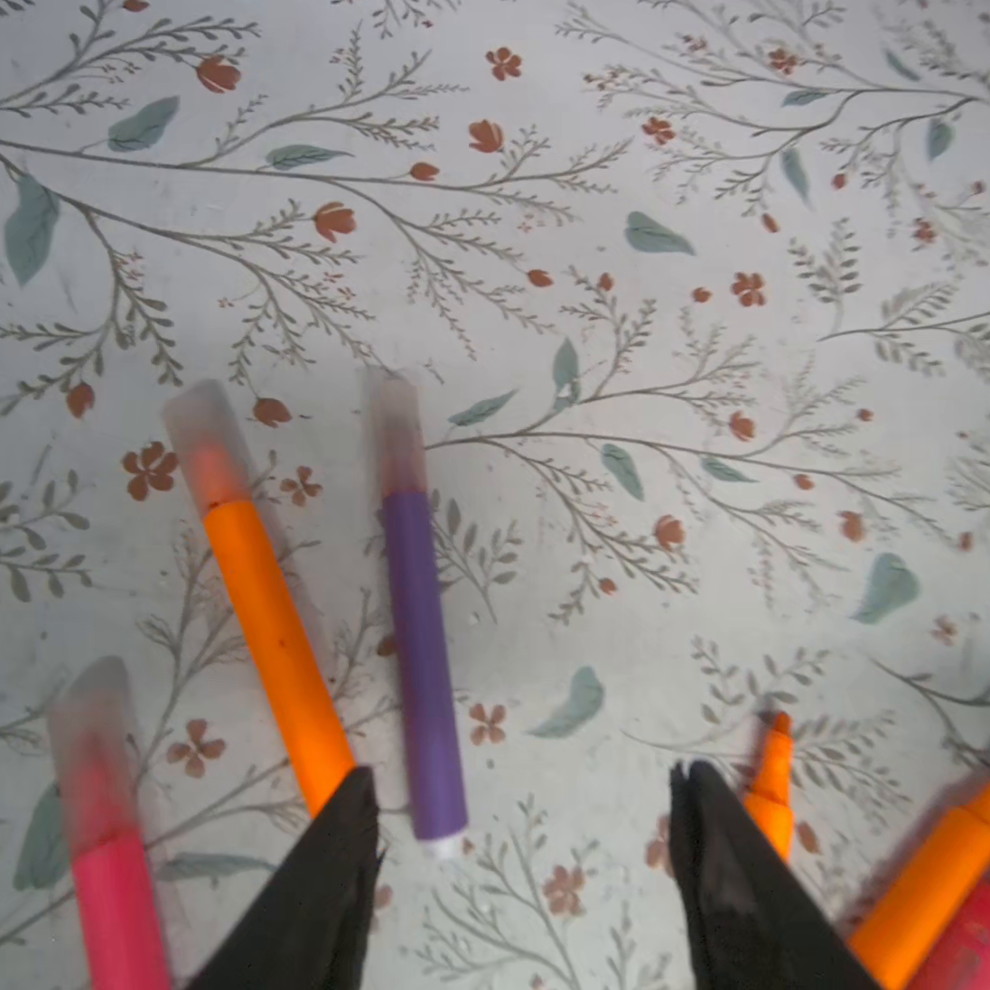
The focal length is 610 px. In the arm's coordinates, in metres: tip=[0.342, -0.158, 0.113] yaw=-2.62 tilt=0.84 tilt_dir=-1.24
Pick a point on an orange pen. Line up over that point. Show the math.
Orange pen: at (909, 919)
Where the gripper would land: (457, 750)
Error right in the picture ≈ 0.141 m
Error up in the picture ≈ -0.049 m
Picture right, in the arm's axes = (cos(yaw), sin(yaw)) = (cos(-2.62), sin(-2.62)) = (-0.867, -0.498)
Picture up, in the arm's axes = (-sin(yaw), cos(yaw)) = (0.498, -0.867)
Move = error right · picture right + error up · picture up = 0.141 · (-0.867, -0.498) + (-0.049) · (0.498, -0.867) = (-0.147, -0.028) m
New position = tip + move = (0.342, -0.158) + (-0.147, -0.028) = (0.195, -0.186) m
Length of the move = √((-0.147)² + (-0.028)²) = 0.150 m
Lined up before the move (within 0.02 m)? 0.150 ≥ 0.02, so no
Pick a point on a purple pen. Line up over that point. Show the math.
Purple pen: at (427, 693)
Where the gripper would land: (457, 750)
Error right in the picture ≈ -0.009 m
Error up in the picture ≈ 0.014 m
Picture right, in the arm's axes = (cos(yaw), sin(yaw)) = (cos(-2.62), sin(-2.62)) = (-0.867, -0.498)
Picture up, in the arm's axes = (-sin(yaw), cos(yaw)) = (0.498, -0.867)
Move = error right · picture right + error up · picture up = -0.009 · (-0.867, -0.498) + 0.014 · (0.498, -0.867) = (0.015, -0.008) m
New position = tip + move = (0.342, -0.158) + (0.015, -0.008) = (0.357, -0.166) m
Length of the move = √(0.015² + (-0.008)²) = 0.017 m
Lined up before the move (within 0.02 m)? 0.017 < 0.02, so yes
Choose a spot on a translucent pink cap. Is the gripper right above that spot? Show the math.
Translucent pink cap: at (204, 437)
Where the gripper would land: (457, 750)
Error right in the picture ≈ -0.082 m
Error up in the picture ≈ 0.085 m
Picture right, in the arm's axes = (cos(yaw), sin(yaw)) = (cos(-2.62), sin(-2.62)) = (-0.867, -0.498)
Picture up, in the arm's axes = (-sin(yaw), cos(yaw)) = (0.498, -0.867)
Move = error right · picture right + error up · picture up = -0.082 · (-0.867, -0.498) + 0.085 · (0.498, -0.867) = (0.113, -0.033) m
New position = tip + move = (0.342, -0.158) + (0.113, -0.033) = (0.455, -0.191) m
Length of the move = √(0.113² + (-0.033)²) = 0.118 m
Lined up (within 0.02 m)? 0.118 ≥ 0.02, so no
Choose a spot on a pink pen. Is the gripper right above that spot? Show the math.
Pink pen: at (89, 719)
Where the gripper would land: (457, 750)
Error right in the picture ≈ -0.098 m
Error up in the picture ≈ 0.009 m
Picture right, in the arm's axes = (cos(yaw), sin(yaw)) = (cos(-2.62), sin(-2.62)) = (-0.867, -0.498)
Picture up, in the arm's axes = (-sin(yaw), cos(yaw)) = (0.498, -0.867)
Move = error right · picture right + error up · picture up = -0.098 · (-0.867, -0.498) + 0.009 · (0.498, -0.867) = (0.089, 0.041) m
New position = tip + move = (0.342, -0.158) + (0.089, 0.041) = (0.431, -0.117) m
Length of the move = √(0.089² + 0.041²) = 0.098 m
Lined up (within 0.02 m)? 0.098 ≥ 0.02, so no
